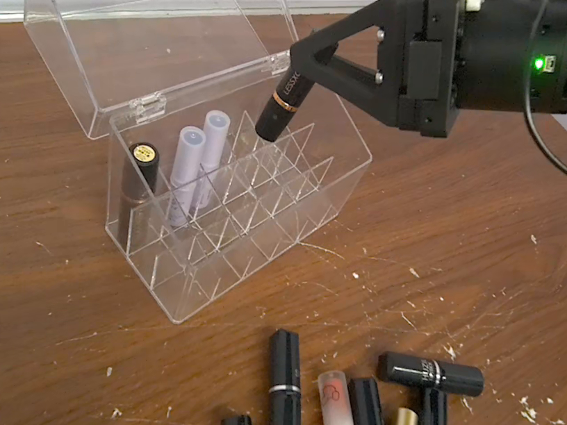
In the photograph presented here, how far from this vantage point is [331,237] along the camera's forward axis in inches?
15.91

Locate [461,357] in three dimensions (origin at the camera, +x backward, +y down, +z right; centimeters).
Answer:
(-37.7, 10.6, 13.9)

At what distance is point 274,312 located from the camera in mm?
344

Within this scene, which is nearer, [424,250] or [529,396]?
[529,396]

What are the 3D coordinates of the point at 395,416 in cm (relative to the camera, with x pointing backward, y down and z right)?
(-32.8, 13.0, 7.6)

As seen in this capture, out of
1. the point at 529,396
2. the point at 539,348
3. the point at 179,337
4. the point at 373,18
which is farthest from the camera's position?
the point at 539,348

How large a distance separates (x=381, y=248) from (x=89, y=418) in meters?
0.259

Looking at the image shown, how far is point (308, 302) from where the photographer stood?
35.8 cm

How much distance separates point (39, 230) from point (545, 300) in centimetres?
43.7

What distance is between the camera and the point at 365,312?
37.1 centimetres

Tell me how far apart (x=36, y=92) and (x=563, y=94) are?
0.384m

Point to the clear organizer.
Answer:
[249,263]

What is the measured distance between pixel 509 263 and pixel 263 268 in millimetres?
253

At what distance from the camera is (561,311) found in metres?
0.447

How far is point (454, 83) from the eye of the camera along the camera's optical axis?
241 millimetres

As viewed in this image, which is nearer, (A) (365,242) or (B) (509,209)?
(A) (365,242)

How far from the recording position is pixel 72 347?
0.286m

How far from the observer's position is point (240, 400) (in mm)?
301
